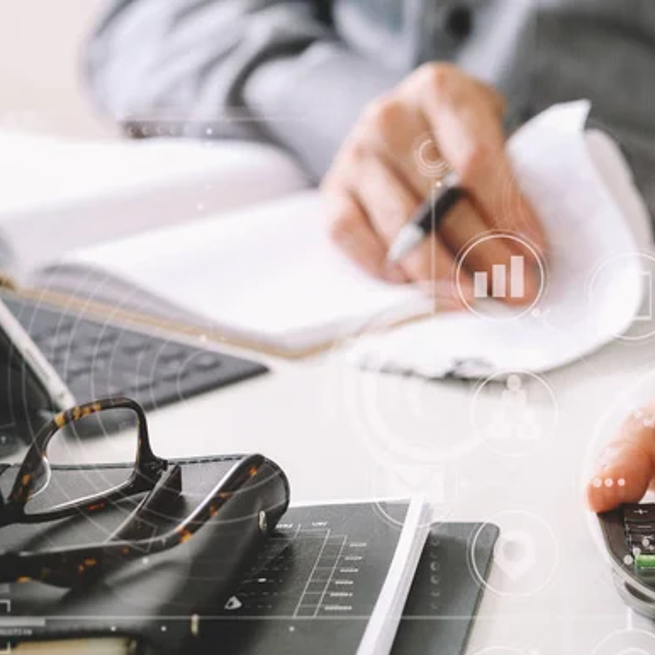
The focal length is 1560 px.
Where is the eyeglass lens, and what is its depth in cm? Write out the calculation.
Location: (87, 450)
Endpoints: (26, 511), (136, 414)
Span in the image = √((136 − 26)² + (511 − 414)²) = 147 px
Real span ≈ 4.7 cm
Depth = focal length × real span / span in the image = 1560 × 4.7 / 147 = 49.9 cm
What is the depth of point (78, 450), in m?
0.499
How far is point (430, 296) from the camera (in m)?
0.496
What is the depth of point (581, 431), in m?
0.478
